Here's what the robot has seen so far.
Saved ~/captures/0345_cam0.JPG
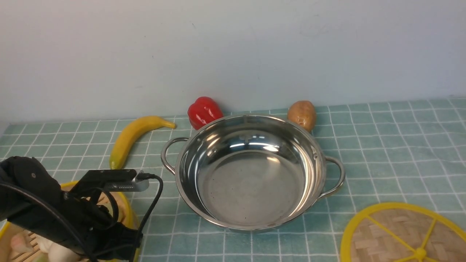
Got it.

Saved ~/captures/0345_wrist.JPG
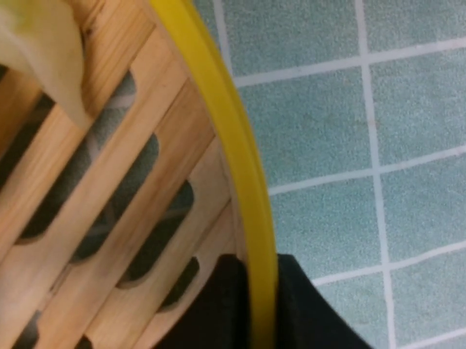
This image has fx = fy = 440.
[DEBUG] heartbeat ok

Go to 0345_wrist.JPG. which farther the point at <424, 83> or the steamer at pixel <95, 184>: the point at <424, 83>
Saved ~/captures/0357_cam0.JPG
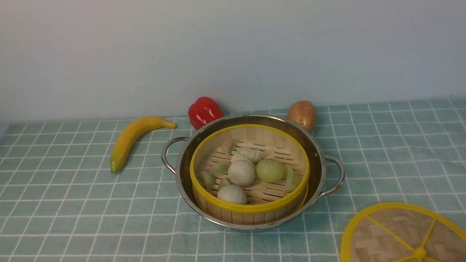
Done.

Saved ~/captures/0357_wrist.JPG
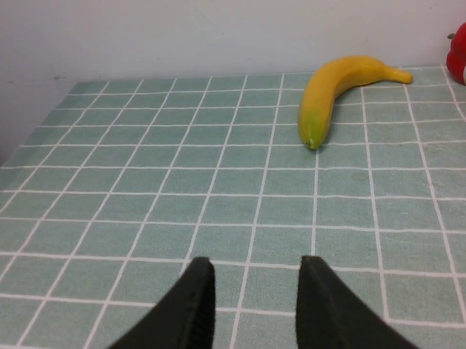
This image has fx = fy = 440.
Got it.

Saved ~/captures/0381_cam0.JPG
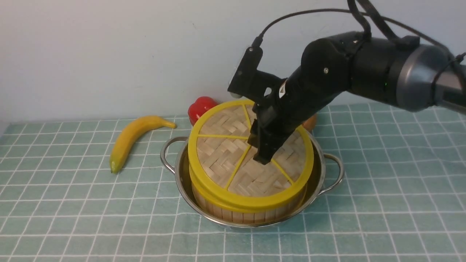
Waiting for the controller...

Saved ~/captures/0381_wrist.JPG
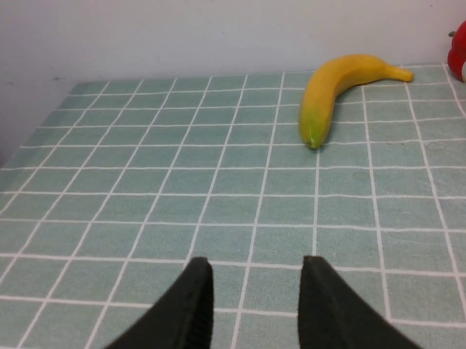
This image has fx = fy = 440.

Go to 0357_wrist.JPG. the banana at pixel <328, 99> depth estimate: 434 mm
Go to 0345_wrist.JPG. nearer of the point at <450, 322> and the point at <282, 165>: the point at <282, 165>
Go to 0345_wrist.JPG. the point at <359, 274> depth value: 162 mm
